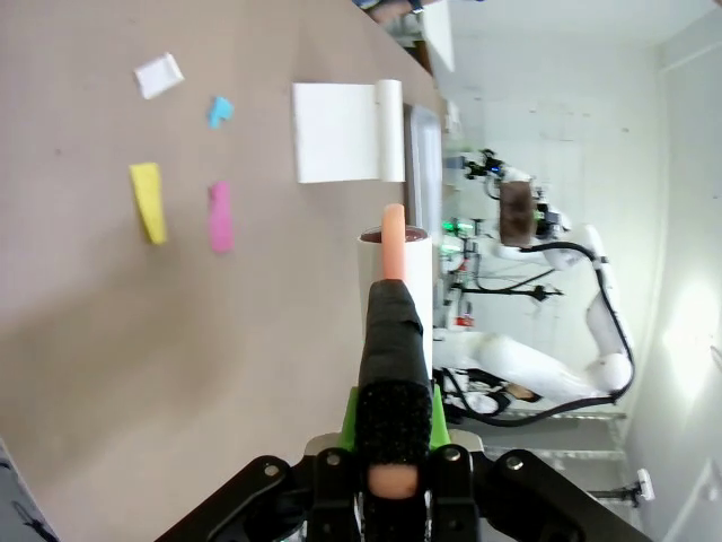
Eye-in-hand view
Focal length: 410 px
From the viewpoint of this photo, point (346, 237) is 53.3 centimeters away.
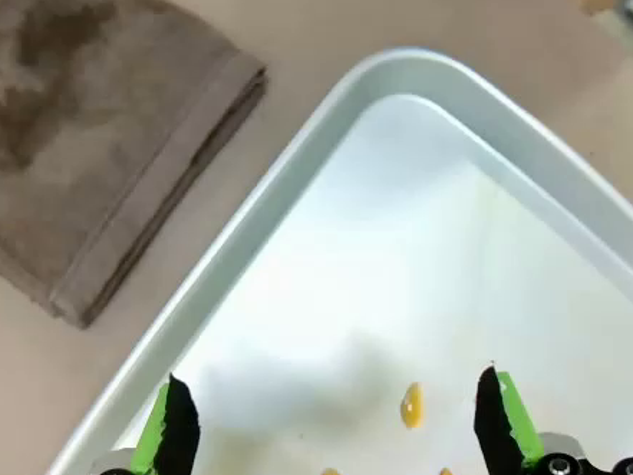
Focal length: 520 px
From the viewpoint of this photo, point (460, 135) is 27.3 centimeters away.
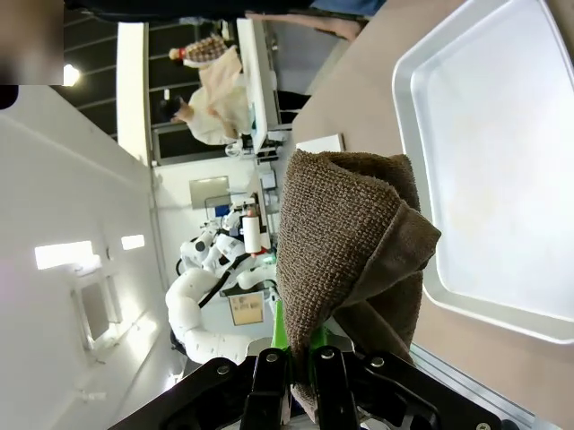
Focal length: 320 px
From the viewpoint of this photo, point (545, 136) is 23.6 centimeters away.
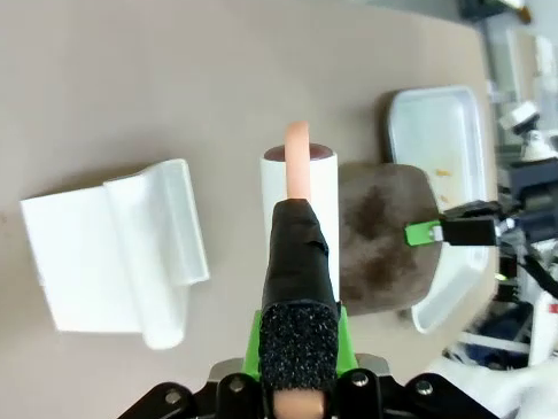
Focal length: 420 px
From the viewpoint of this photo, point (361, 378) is 9.5 centimeters away.
